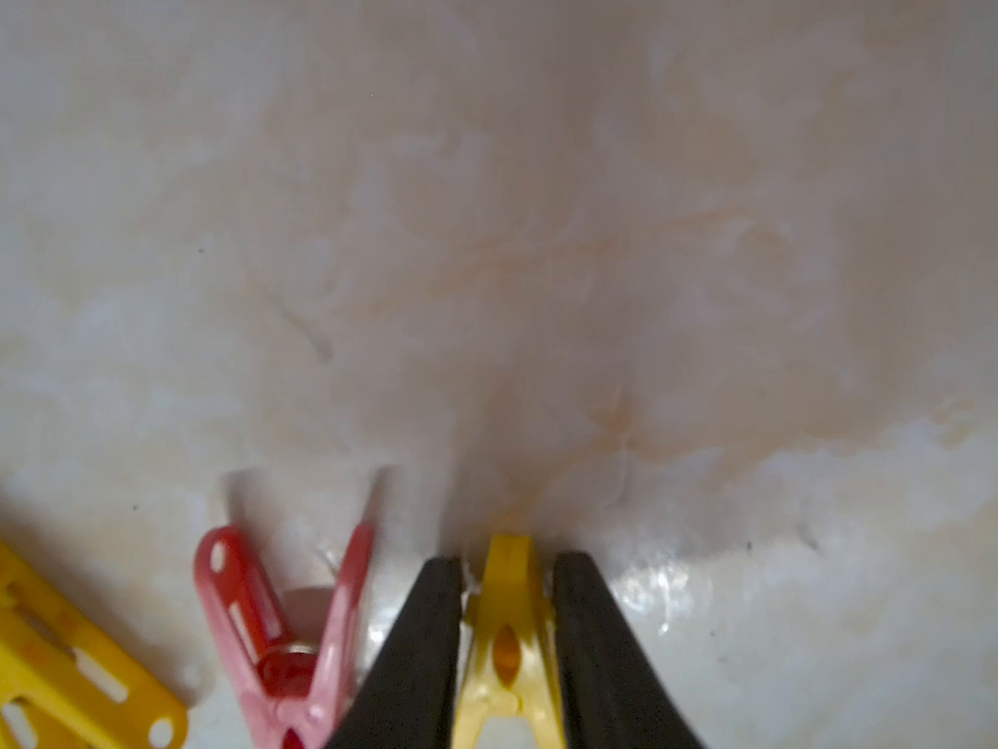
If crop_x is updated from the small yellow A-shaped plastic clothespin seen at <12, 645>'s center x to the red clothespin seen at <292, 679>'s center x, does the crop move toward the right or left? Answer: Right.
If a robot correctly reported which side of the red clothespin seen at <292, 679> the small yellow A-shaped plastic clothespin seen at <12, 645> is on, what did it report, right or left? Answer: Left.
